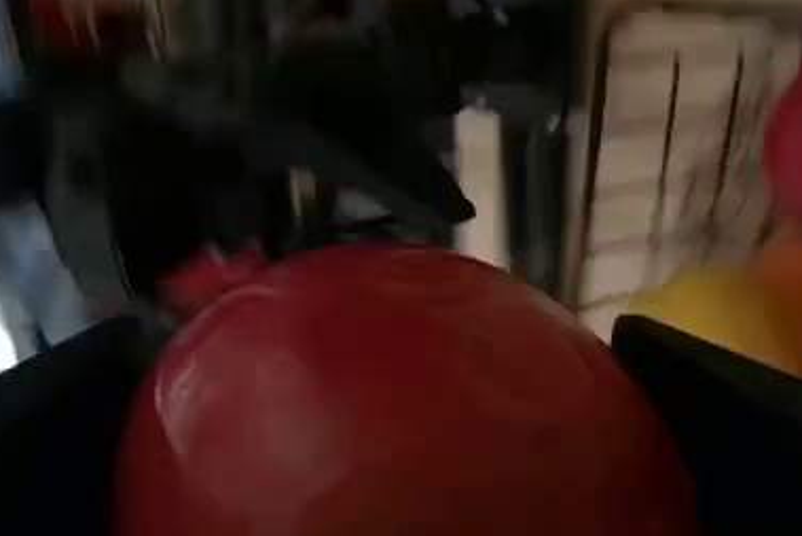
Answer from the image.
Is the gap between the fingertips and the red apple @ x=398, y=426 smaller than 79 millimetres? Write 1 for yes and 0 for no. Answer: 1
